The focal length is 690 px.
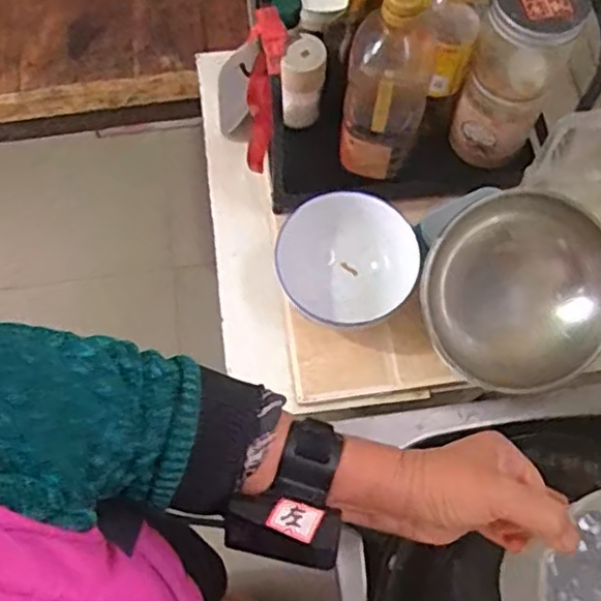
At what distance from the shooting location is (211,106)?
83.4cm

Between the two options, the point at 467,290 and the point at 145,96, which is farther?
the point at 145,96

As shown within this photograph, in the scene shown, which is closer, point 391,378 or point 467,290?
point 467,290

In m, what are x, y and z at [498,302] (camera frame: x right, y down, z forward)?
(0.183, 0.002, 0.638)

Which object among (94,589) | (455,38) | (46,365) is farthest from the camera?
(455,38)

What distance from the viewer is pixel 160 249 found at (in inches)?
83.48

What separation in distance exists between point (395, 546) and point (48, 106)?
71.6 cm

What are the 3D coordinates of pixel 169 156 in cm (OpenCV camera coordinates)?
(-36.1, -39.5, 190.3)

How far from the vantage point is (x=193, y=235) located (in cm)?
201.6

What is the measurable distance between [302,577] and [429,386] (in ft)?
2.430

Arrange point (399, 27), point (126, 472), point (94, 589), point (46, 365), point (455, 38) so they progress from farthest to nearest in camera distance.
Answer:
point (455, 38) → point (399, 27) → point (126, 472) → point (46, 365) → point (94, 589)

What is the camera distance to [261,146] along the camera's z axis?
27.27 inches

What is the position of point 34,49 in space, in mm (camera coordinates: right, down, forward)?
(-367, -347, 959)

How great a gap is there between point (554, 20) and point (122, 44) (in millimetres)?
577

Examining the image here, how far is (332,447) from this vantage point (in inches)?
17.31

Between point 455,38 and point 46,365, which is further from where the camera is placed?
point 455,38

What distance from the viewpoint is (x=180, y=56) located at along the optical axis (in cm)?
96.3

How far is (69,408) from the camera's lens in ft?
1.078

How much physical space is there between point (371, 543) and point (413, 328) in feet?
0.736

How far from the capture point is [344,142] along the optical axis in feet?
2.344

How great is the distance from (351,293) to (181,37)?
19.55 inches

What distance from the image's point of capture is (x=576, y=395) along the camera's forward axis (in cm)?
64.7

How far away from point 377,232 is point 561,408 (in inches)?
9.88
